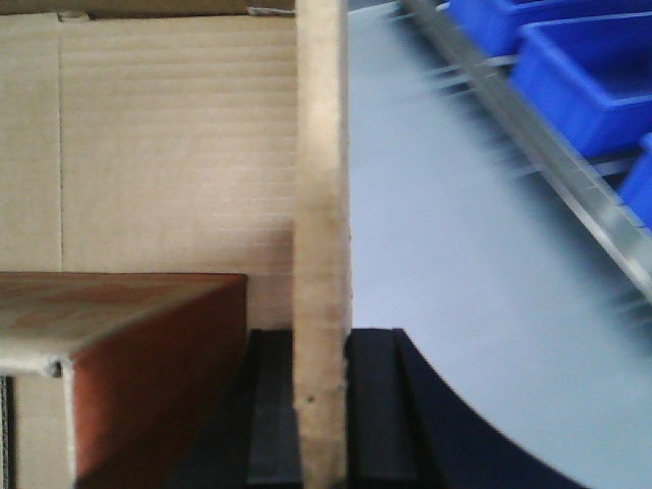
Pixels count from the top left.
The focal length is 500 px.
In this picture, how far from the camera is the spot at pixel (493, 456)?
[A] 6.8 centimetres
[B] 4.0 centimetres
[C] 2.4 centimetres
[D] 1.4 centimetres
[A] 6.8 centimetres

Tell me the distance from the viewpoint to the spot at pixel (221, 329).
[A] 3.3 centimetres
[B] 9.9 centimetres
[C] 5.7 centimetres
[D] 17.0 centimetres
[D] 17.0 centimetres

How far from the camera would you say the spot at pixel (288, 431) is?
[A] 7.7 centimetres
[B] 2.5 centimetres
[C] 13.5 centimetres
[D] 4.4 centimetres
[A] 7.7 centimetres

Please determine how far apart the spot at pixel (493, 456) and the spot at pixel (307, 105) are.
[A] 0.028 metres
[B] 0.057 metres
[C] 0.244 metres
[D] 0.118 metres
[B] 0.057 metres

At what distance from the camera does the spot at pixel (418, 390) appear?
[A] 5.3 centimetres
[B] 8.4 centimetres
[B] 8.4 centimetres

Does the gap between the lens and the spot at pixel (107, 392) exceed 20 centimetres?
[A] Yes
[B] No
[B] No

